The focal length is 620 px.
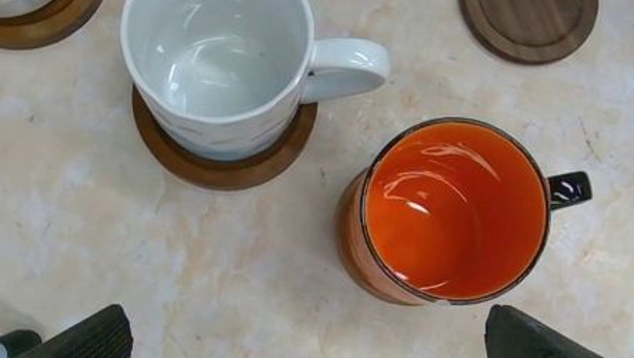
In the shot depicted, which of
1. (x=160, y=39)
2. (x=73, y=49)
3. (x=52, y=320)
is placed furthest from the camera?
(x=73, y=49)

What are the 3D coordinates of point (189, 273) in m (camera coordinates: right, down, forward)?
(-0.075, 0.056, 0.358)

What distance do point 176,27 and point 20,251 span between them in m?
0.16

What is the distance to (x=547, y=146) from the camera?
1.294 ft

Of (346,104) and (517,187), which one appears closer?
(517,187)

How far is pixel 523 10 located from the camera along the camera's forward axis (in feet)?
1.33

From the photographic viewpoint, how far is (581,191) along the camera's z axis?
305 mm

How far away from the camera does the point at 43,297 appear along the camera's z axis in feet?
1.14

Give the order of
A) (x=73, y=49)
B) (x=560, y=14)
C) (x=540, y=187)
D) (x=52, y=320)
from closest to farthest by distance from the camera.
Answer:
(x=540, y=187) → (x=52, y=320) → (x=73, y=49) → (x=560, y=14)

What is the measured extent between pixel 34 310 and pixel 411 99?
0.26m

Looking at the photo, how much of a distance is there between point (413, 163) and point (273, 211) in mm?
88

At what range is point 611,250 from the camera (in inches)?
15.11

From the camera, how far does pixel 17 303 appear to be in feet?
1.14

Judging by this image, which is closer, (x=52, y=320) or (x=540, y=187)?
(x=540, y=187)

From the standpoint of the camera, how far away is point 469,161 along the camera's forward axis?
330mm

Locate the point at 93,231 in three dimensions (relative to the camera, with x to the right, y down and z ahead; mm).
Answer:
(-131, 31, 358)

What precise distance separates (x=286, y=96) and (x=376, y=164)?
5.1 centimetres

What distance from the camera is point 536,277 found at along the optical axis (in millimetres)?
376

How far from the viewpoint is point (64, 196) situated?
14.22 inches

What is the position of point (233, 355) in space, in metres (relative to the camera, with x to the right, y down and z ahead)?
(-0.049, 0.103, 0.350)

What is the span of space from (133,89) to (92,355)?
274 mm

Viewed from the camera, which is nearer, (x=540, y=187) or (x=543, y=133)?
(x=540, y=187)

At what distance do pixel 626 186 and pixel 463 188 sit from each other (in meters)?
0.12
